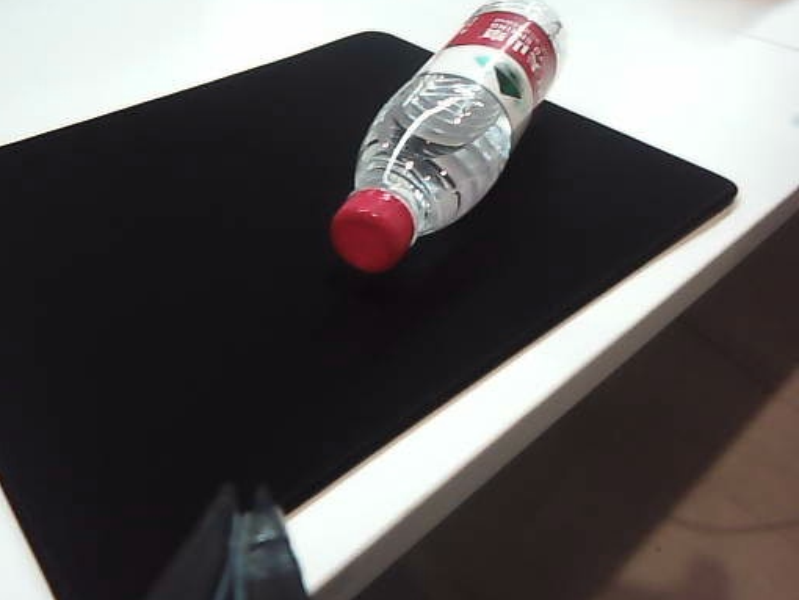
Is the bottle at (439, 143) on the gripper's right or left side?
The bottle at (439, 143)? right.
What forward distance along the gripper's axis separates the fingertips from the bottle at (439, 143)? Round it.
Approx. 22 centimetres.
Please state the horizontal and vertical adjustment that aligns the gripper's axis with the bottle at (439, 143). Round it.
The gripper should go 6 centimetres right and 4 centimetres down.
